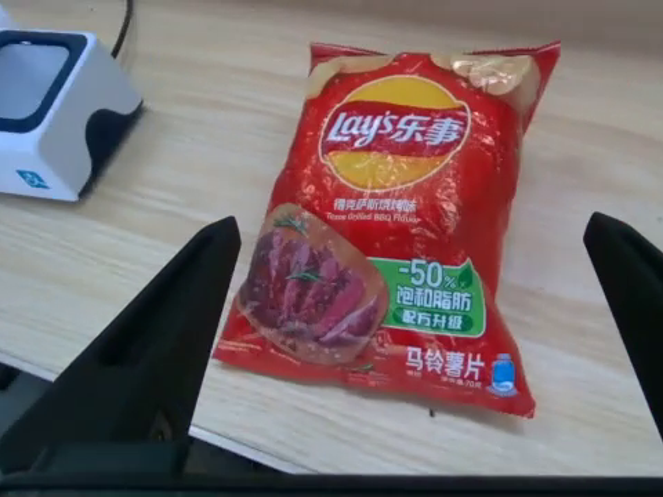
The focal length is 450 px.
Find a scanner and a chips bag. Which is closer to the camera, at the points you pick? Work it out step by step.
Scanner: pixel (26, 95), depth ≈ 32.9 cm
Chips bag: pixel (398, 220), depth ≈ 23.6 cm
Compare the depths: 23.6 < 32.9
Closer to the camera: chips bag
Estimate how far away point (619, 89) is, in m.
0.366
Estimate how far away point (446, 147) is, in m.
0.246
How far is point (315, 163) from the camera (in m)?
0.264
